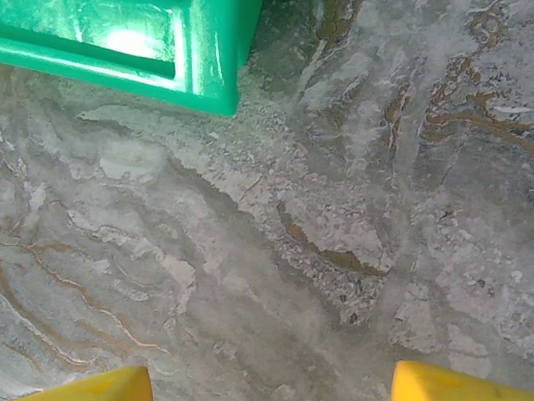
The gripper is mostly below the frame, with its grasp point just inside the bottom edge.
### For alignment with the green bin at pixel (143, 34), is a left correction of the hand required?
yes

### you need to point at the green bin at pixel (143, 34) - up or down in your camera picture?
up

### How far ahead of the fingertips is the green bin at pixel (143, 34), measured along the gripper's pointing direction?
about 4.6 cm

